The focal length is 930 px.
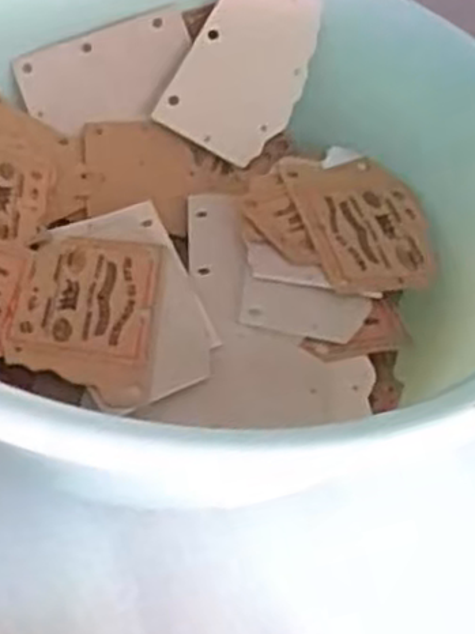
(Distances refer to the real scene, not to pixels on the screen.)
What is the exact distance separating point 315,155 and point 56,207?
0.403 ft

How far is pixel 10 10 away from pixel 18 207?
0.365 ft

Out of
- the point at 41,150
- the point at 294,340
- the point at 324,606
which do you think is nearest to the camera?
the point at 324,606

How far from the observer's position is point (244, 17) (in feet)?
1.430

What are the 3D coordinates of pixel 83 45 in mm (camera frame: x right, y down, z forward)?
(-74, -130, 437)

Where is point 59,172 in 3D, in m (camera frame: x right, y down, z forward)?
(-0.079, -0.065, 0.406)

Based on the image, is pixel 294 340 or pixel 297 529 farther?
pixel 294 340

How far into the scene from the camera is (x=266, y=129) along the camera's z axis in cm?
43.7

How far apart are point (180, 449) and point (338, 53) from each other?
0.879 ft

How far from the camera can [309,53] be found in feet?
1.439

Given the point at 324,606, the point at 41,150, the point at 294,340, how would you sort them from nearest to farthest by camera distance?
the point at 324,606, the point at 294,340, the point at 41,150

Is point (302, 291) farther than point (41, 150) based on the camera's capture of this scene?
No

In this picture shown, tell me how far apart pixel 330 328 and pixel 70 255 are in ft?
0.343

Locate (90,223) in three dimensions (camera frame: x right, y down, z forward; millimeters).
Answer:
(-62, -40, 389)

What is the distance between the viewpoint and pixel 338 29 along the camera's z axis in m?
0.437

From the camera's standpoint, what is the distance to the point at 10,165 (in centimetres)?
39.2

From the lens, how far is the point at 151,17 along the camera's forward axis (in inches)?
17.46

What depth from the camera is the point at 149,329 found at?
0.341 m

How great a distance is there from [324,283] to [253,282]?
28 mm

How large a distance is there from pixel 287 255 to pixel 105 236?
0.074 m

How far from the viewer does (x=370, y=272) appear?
0.379 metres

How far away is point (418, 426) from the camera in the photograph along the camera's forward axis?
0.248 metres

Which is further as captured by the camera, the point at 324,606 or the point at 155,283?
the point at 155,283
